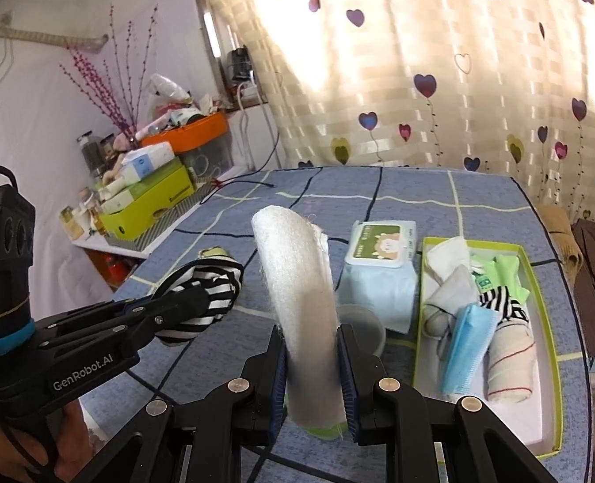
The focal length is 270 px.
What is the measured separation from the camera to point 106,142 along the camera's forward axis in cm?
96.6

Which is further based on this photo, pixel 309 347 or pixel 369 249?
pixel 369 249

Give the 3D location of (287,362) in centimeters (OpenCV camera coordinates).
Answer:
(-0.4, 5.0, 10.5)

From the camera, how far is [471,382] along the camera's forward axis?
18.2cm

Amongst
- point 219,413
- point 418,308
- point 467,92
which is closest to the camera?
point 219,413

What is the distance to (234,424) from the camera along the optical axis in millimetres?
62

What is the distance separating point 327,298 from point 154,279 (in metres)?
0.460

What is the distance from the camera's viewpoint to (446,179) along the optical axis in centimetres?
53.0

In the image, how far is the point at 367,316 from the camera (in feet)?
0.781

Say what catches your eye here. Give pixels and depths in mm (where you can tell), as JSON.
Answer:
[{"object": "blue face mask", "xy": [466, 346], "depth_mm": 184}, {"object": "clear lidded cup", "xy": [361, 329]}, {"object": "rolled cloth", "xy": [512, 364], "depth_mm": 161}, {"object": "green-rimmed tray", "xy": [545, 331]}, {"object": "orange bin", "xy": [191, 132], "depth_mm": 717}, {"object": "rolled white fluffy towel", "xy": [299, 288], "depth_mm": 109}]

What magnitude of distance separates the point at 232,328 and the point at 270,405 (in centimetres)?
28.3

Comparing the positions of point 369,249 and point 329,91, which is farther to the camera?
point 329,91

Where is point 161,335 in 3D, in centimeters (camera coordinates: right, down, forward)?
(-8.6, 5.7, 14.7)

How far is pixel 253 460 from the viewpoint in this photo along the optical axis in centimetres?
19.1

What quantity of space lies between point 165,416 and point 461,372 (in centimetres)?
22.9

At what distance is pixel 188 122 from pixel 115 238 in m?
0.394

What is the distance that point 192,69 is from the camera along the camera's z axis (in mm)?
761

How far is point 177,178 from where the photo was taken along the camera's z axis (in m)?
0.744
